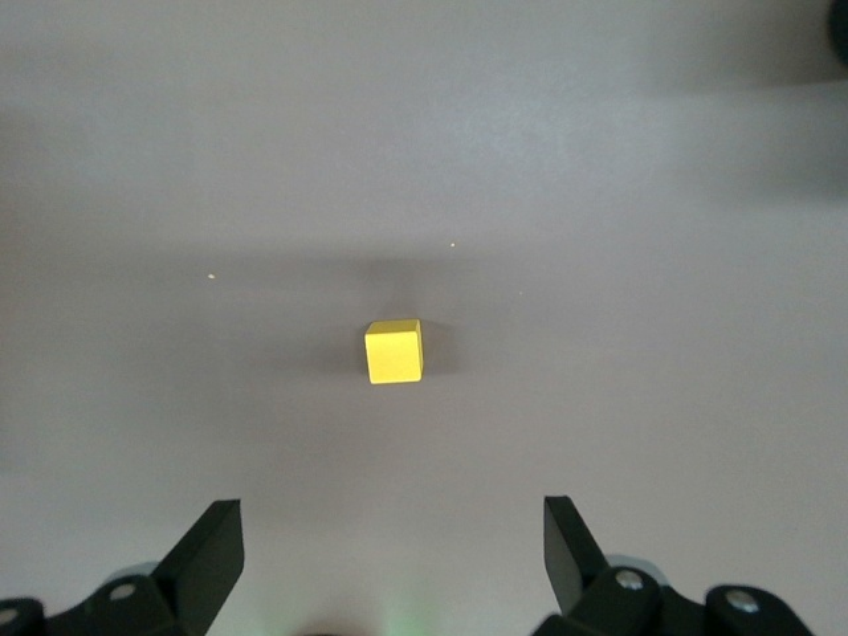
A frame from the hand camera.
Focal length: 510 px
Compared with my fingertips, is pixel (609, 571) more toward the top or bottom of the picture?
bottom
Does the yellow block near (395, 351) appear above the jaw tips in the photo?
yes
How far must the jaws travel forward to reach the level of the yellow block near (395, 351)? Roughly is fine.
approximately 0.32 m
